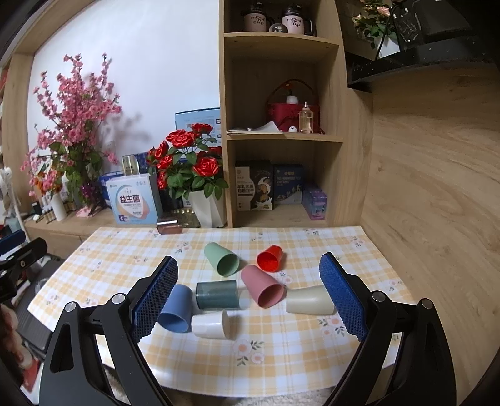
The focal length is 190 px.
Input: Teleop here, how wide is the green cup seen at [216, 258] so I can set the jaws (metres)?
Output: about 0.064 m
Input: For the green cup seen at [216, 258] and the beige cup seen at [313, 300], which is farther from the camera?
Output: the green cup
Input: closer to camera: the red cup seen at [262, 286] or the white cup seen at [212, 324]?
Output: the white cup
